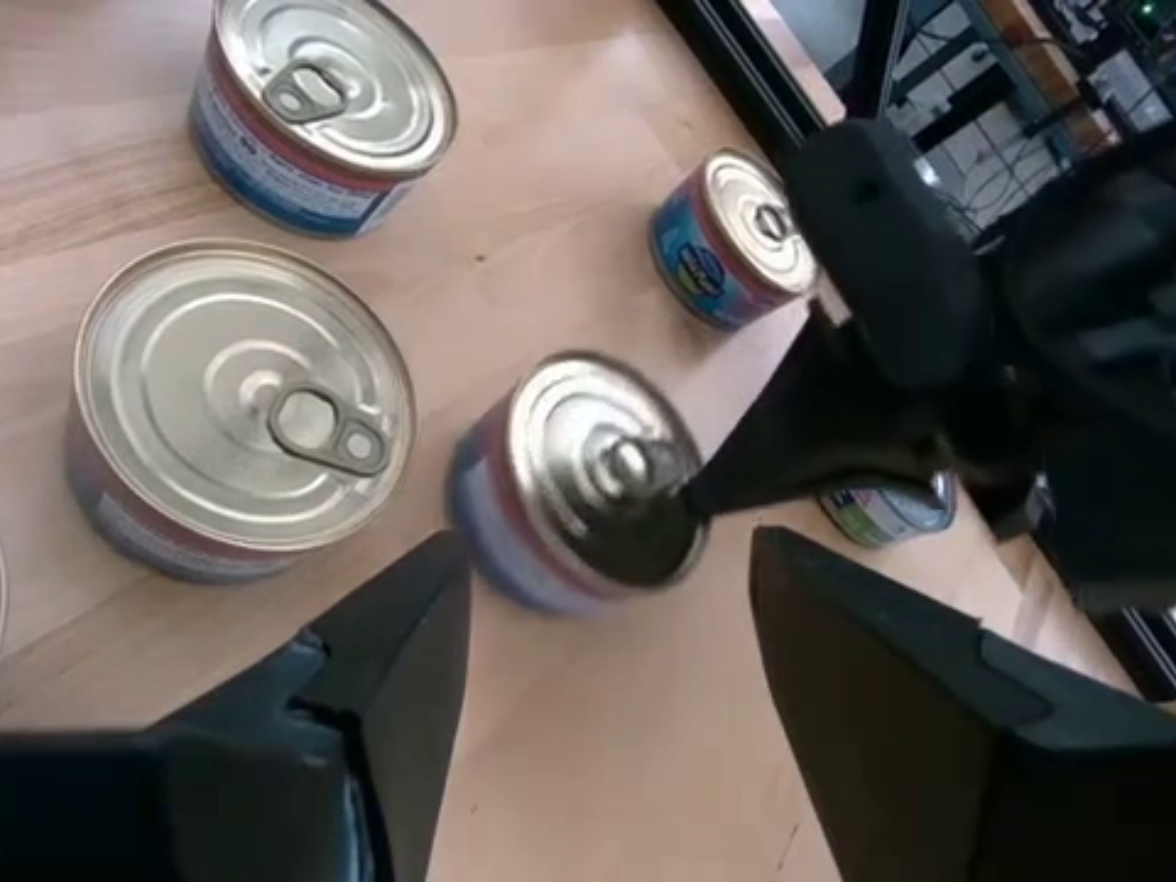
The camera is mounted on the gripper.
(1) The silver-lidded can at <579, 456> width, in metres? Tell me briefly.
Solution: About 0.092 meters, judging by the image.
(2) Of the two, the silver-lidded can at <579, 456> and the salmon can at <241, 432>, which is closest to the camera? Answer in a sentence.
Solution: It looks like the salmon can is nearer.
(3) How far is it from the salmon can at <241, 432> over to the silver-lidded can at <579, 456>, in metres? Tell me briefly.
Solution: Close to 0.111 meters.
